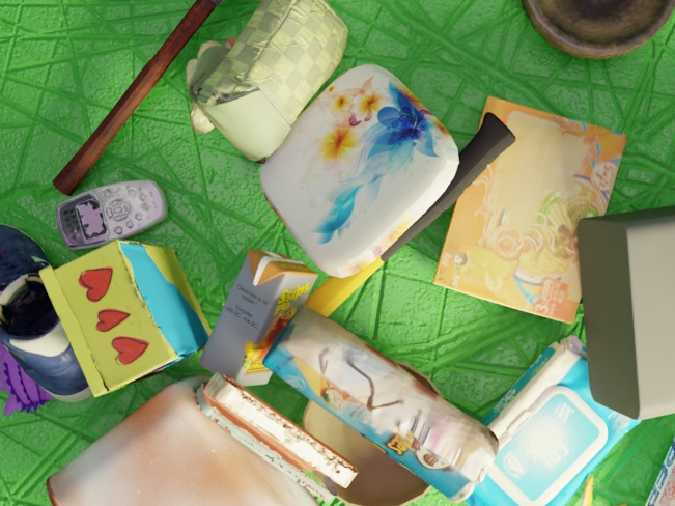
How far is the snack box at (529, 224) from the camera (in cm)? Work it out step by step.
Edge pixels: (557, 115), (502, 306)
Real size across the line of sight ≈ 20.1 cm
Apparent size = √((557 - 502)² + (306 - 115)²) = 199 px
Focal length ≈ 950 px
Depth = focal length · real size / apparent size = 950 · 20.1 / 199 = 96.0 cm
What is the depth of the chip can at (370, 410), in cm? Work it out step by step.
Edge pixels: (281, 330), (486, 474)
Real size across the line of sight ≈ 23.5 cm
Apparent size = √((486 - 281)² + (474 - 330)²) = 251 px
Depth = focal length · real size / apparent size = 950 · 23.5 / 251 = 88.9 cm
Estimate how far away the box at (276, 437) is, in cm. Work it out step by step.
Edge pixels: (201, 385), (347, 487)
Real size across the line of sight ≈ 16.5 cm
Apparent size = √((347 - 201)² + (487 - 385)²) = 178 px
Depth = focal length · real size / apparent size = 950 · 16.5 / 178 = 88.1 cm
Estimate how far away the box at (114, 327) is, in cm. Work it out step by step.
Edge pixels: (100, 246), (156, 372)
Real size across the line of sight ≈ 12.9 cm
Apparent size = √((156 - 100)² + (372 - 246)²) = 138 px
Depth = focal length · real size / apparent size = 950 · 12.9 / 138 = 88.8 cm
